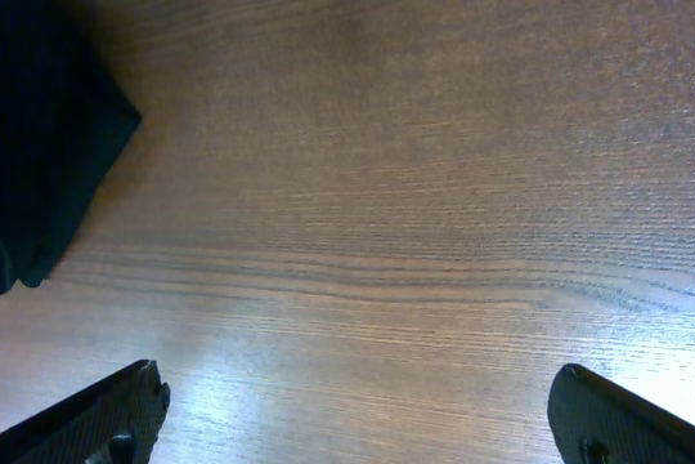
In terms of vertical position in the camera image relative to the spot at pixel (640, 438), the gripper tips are further up.
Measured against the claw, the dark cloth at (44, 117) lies left.
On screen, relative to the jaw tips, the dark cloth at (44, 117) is higher.
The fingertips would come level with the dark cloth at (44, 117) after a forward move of 0.24 m.
